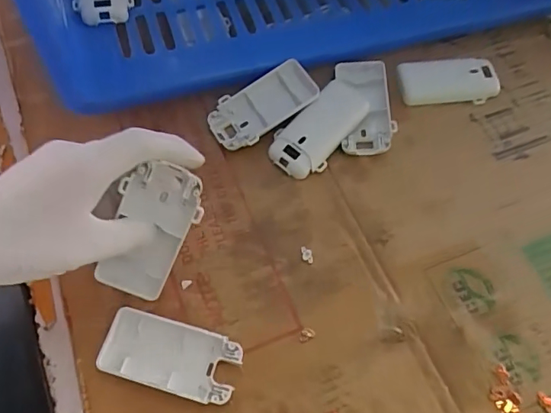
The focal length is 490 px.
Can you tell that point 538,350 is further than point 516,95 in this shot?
No

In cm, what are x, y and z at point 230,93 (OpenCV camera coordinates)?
(-4.0, -10.1, 43.4)

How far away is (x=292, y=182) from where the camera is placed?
41.3 cm

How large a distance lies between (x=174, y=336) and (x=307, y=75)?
0.240 m

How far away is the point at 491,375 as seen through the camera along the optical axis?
343mm

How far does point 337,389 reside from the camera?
0.341 metres

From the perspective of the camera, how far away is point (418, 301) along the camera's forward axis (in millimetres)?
368

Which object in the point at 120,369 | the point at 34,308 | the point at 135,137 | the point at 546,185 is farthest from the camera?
the point at 546,185

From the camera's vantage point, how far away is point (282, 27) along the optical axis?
452 millimetres

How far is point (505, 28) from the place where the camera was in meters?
0.496

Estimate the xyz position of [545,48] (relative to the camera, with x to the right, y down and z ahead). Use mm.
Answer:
(273, -160, 497)

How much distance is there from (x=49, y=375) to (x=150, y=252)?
0.124 m

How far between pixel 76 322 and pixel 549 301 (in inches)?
13.83

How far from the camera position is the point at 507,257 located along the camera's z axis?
1.259ft

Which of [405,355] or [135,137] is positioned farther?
[405,355]

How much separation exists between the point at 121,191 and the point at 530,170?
0.339 metres

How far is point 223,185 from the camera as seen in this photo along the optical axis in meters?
0.411

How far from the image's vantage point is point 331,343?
352 millimetres

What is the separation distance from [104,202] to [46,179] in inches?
2.31

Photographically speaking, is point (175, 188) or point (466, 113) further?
point (466, 113)

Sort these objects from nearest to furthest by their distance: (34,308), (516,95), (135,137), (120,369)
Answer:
1. (135,137)
2. (120,369)
3. (34,308)
4. (516,95)

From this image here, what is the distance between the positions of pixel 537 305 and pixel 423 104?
198 millimetres

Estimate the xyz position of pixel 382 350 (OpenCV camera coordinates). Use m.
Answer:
(0.076, 0.103, 0.351)
